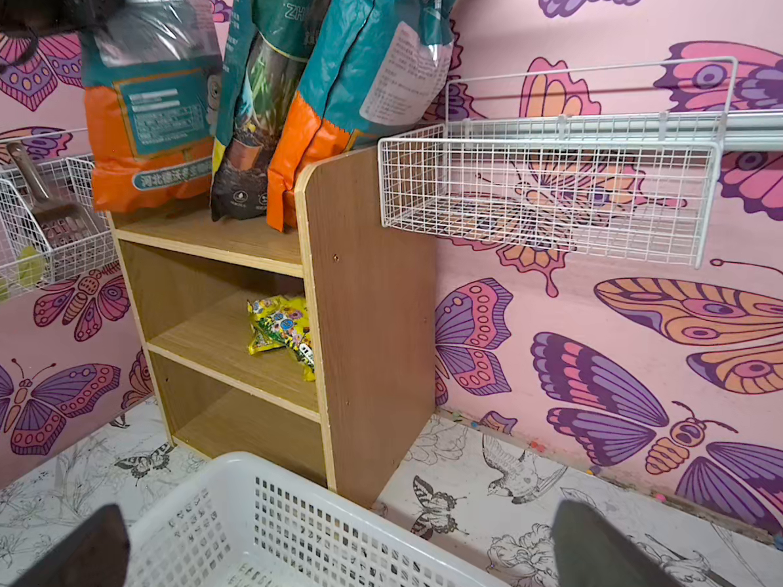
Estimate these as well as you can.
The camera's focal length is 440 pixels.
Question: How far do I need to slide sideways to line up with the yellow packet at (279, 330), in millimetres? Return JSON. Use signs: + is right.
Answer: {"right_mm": -78}

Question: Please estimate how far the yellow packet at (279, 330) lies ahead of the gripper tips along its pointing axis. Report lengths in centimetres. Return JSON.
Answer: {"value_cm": 38.2}

